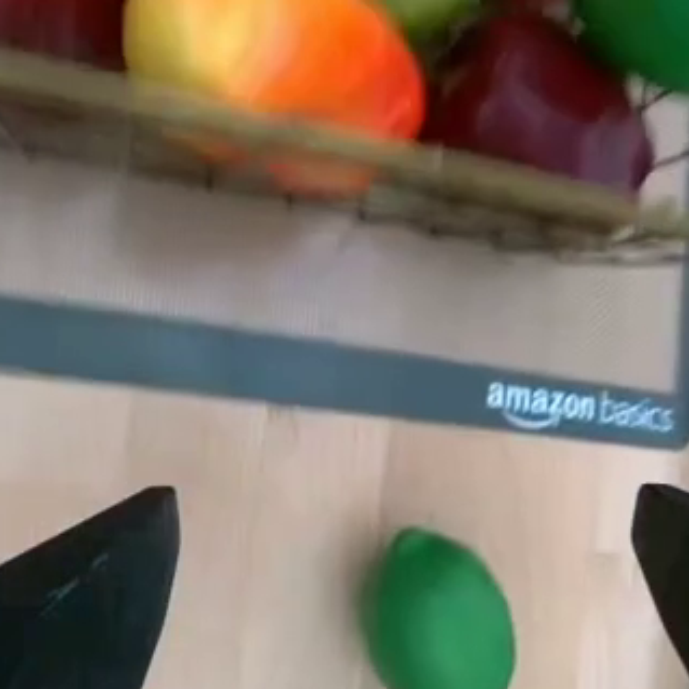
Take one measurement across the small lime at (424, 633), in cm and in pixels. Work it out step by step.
Real size ≈ 4.9 cm
Edge pixels: (369, 662), (504, 594)
Size in the image = √((504 − 369)² + (662 − 594)²) = 151 px
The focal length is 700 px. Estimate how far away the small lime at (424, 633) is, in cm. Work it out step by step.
Depth = focal length × real size ÷ size in the image = 700 × 4.9 ÷ 151 = 22.7 cm
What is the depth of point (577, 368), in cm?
28.8
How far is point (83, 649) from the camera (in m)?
0.076
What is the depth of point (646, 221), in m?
0.150
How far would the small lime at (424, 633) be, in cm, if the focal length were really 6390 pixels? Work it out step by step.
Depth = focal length × real size ÷ size in the image = 6390 × 4.9 ÷ 151 = 207.4 cm
